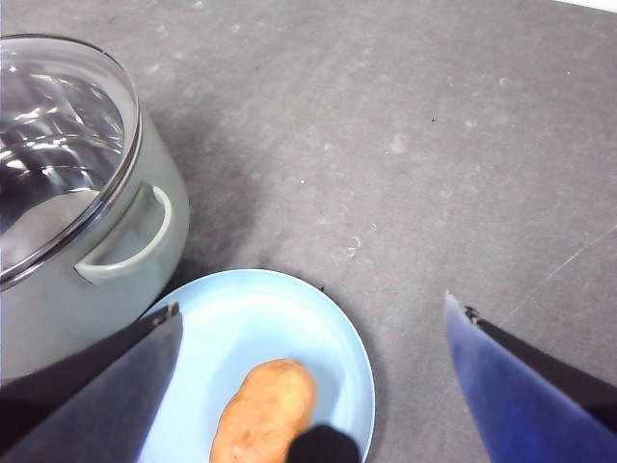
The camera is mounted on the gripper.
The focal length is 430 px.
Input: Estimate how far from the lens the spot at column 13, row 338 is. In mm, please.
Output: 271
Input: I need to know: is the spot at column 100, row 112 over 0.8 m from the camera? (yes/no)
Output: no
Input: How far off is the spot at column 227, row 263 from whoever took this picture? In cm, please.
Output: 40.0
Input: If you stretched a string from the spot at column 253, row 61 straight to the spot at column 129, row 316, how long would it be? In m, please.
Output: 0.356
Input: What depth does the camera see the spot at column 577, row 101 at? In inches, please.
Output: 19.5
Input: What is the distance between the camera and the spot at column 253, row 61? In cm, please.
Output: 54.6
